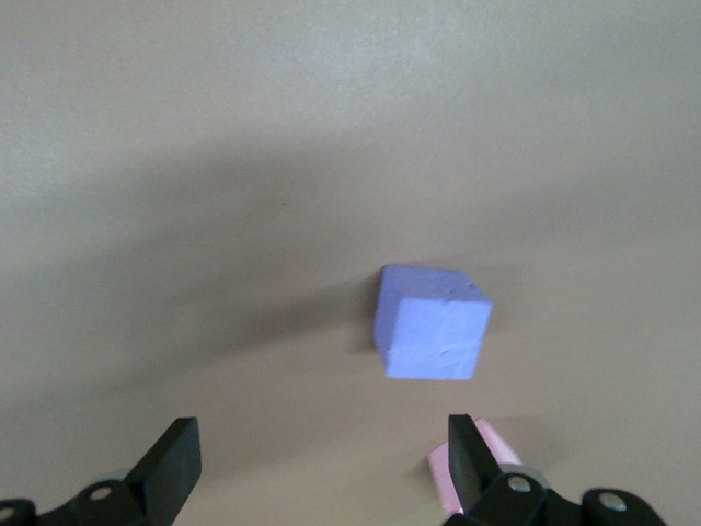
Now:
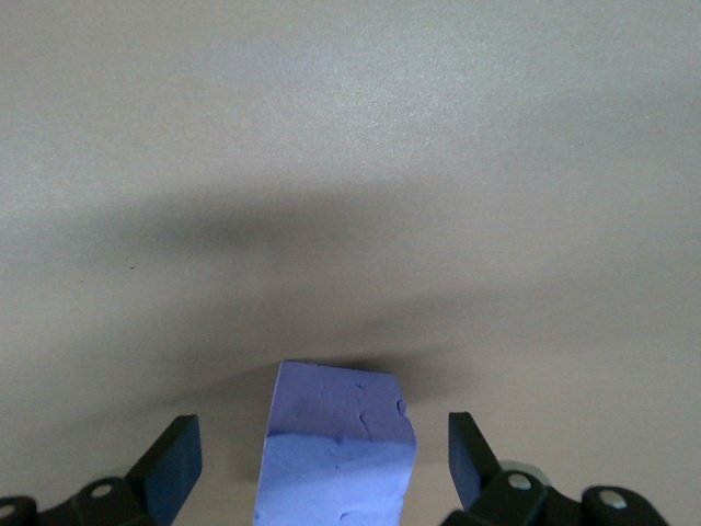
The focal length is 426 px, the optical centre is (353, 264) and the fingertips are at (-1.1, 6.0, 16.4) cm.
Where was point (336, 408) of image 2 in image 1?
[433, 289]
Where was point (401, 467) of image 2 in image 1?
[480, 319]
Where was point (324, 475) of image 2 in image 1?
[433, 326]
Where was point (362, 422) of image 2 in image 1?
[452, 294]
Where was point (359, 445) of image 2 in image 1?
[455, 305]
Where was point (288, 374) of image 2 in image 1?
[393, 271]
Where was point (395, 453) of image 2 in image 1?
[477, 310]
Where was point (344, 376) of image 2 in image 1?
[433, 272]
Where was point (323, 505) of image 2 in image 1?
[431, 346]
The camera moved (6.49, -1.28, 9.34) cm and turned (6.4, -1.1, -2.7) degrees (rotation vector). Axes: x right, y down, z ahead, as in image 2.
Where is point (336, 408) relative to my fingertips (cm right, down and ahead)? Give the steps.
Match in image 1: (433, 289)
Lens distortion: small
Corrected for the turn = (433, 289) rotated by (-6.4, 1.1, 2.7) degrees = (440, 341)
Disparity in x = 440 - 336 = 104 px
Pixels from centre = 440 - 353 = 87 px
Depth = (focal length * move right - pixels from centre * move ahead) / disparity = (426 * 6.49 - 87 * 9.34) / 104 = (2764.74 - 812.58) / 104 = 1952.16 / 104 = 18.8 cm
Right of the camera = (x - centre x) * depth / focal length = (336 - 353) * 18.8 / 426 = -0.8 cm
Down from the camera = (y - centre y) * depth / focal length = (408 - 264) * 18.8 / 426 = 6.4 cm
From the fingertips = (right, down, depth) - fingertips = (-0.8, 6.4, 18.8) - (-1.1, 6.0, 16.4) = (0.3, 0.4, 2.4) cm
Between the fingers? no
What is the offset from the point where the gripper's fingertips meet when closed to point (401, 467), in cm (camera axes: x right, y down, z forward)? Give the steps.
Match in image 1: (480, 319)
Lens distortion: small
Corrected for the turn = (480, 319) rotated by (-6.4, 1.1, 2.7) degrees = (488, 375)
Disparity in y = 375 - 467 = -92 px
Pixels from centre = 375 - 264 = 111 px
Depth = (focal length * move down - pixels from centre * move ahead) / disparity = (426 * (-1.28) - 111 * 9.34) / (-92) = (-545.28 - 1036.74) / (-92) = -1582.02 / (-92) = 17.2 cm
Right of the camera = (x - centre x) * depth / focal length = (401 - 353) * 17.2 / 426 = 1.9 cm
Down from the camera = (y - centre y) * depth / focal length = (467 - 264) * 17.2 / 426 = 8.2 cm
From the fingertips = (right, down, depth) - fingertips = (1.9, 8.2, 17.2) - (-1.1, 6.0, 16.4) = (3.0, 2.2, 0.8) cm
Between the fingers? no
